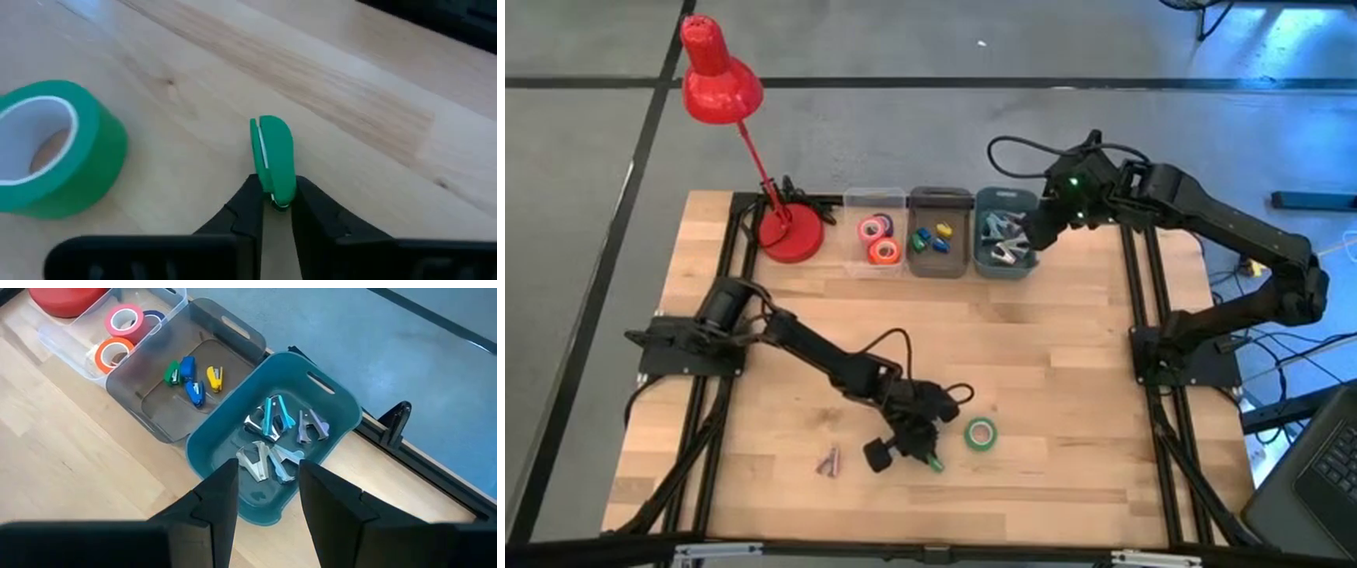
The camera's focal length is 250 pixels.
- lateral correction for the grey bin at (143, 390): Left: 18 cm.
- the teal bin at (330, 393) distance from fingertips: 26 cm.
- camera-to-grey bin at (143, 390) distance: 41 cm.
